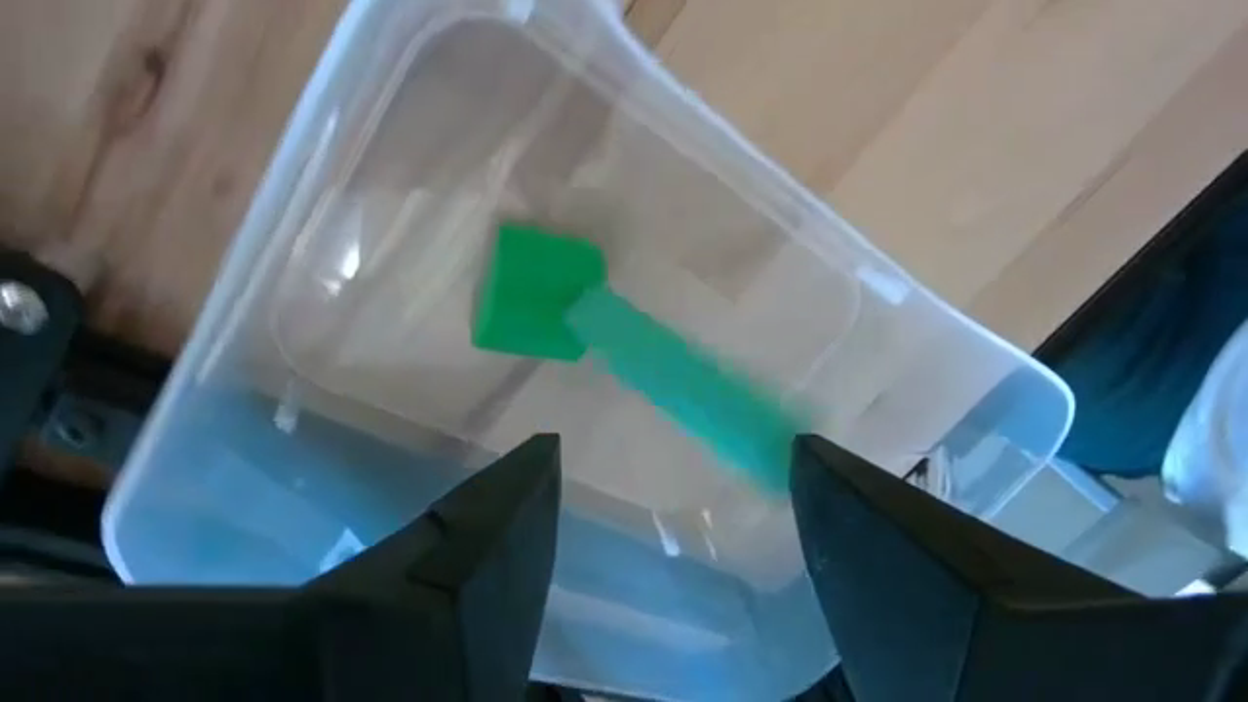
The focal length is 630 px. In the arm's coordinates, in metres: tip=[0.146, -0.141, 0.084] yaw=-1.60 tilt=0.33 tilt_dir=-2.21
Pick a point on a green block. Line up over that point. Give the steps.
Green block: at (548, 266)
Spot straight below the gripper: (581, 273)
Offset right in the image ≈ -0.010 m
Offset up in the image ≈ 0.003 m
Image right, in the arm's axes = (cos(yaw), sin(yaw)) = (cos(-1.60), sin(-1.60)) = (-0.029, -1.000)
Image up, in the arm's axes = (-sin(yaw), cos(yaw)) = (1.000, -0.029)
Move = offset right × image right + offset up × image up = -0.010 × (-0.029, -1.000) + 0.003 × (1.000, -0.029) = (0.003, 0.010) m
New position = tip + move = (0.146, -0.141) + (0.003, 0.010) = (0.149, -0.131) m
Length of the move = √(0.003² + 0.010²) = 0.010 m
Lined up already (within 0.02 m)? 0.010 < 0.02, so yes
